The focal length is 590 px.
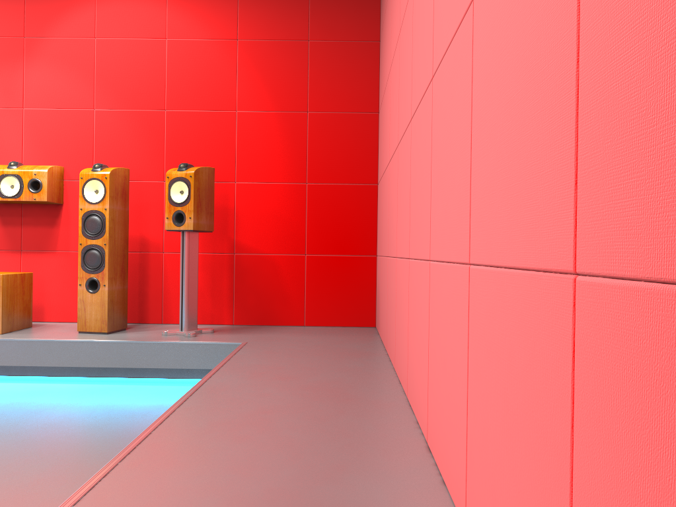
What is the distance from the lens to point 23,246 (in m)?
4.12

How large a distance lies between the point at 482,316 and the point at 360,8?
360 cm

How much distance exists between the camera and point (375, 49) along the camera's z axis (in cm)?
409

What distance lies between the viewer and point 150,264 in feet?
13.5

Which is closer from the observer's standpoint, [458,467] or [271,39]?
[458,467]

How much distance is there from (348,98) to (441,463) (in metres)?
3.16

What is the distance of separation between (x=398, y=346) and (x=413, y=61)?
1144mm

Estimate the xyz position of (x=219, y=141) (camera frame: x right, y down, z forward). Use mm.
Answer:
(-833, -782, 4106)

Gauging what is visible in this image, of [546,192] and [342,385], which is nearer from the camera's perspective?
[546,192]

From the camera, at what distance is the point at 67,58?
4.11 m

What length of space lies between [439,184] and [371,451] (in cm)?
72

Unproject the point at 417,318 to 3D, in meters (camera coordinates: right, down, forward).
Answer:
(0.25, 0.20, 1.83)

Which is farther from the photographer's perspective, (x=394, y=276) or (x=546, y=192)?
(x=394, y=276)

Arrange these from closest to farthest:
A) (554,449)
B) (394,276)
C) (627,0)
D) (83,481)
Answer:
1. (627,0)
2. (554,449)
3. (83,481)
4. (394,276)

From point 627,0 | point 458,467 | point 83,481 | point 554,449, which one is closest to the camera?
point 627,0

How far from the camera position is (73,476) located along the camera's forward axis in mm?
1977

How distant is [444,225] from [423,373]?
1.68 ft

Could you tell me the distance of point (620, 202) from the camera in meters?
0.50

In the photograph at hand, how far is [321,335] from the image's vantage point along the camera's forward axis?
12.0 ft

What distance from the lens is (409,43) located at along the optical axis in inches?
86.7

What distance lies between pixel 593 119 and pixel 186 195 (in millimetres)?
3214

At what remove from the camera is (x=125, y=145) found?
13.5 feet

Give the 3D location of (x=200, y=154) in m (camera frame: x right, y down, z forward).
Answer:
(-0.96, -0.69, 4.11)
